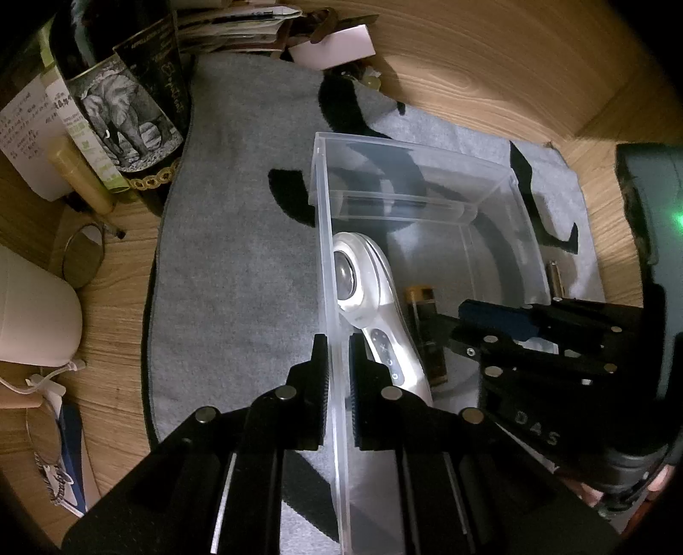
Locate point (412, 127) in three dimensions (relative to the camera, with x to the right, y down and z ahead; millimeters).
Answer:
(76, -158, 239)

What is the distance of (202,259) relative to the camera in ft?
0.59

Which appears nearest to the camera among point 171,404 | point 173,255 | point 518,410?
point 518,410

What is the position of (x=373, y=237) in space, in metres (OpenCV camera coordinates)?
(0.026, -0.031, 0.211)

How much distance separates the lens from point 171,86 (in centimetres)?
9.6

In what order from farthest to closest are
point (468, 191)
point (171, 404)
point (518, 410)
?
point (468, 191) > point (171, 404) > point (518, 410)

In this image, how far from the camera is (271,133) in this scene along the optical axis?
189 mm

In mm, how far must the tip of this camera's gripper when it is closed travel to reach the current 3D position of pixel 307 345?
53

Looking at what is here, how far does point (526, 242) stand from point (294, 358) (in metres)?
0.19

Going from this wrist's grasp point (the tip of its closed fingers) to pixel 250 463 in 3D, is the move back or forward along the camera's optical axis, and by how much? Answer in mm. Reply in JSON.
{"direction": "back", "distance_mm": 82}

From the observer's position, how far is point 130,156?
0.357ft

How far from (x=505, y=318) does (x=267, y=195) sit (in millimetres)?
197

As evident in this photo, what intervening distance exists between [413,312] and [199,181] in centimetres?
18.8

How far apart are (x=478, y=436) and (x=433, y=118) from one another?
306mm

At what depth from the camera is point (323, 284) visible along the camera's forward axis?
4.71 inches

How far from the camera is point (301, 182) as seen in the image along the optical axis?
213 mm

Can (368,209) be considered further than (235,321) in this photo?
Yes

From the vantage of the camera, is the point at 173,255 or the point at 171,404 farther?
the point at 173,255

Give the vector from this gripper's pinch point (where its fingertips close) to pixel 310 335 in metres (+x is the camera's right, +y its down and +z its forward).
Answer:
(-0.021, 0.007, 0.048)

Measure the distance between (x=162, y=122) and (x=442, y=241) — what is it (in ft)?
0.77

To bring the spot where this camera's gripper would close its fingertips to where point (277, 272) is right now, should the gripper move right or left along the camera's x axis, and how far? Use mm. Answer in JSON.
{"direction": "left", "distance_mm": 46}

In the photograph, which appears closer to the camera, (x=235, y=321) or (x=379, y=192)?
(x=235, y=321)

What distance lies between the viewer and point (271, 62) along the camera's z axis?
0.447 feet

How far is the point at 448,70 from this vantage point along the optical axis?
0.780 feet

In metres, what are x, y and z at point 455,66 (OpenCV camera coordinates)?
(0.146, -0.266, 0.230)

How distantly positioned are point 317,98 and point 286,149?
0.05 m

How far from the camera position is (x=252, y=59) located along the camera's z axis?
12.8 cm
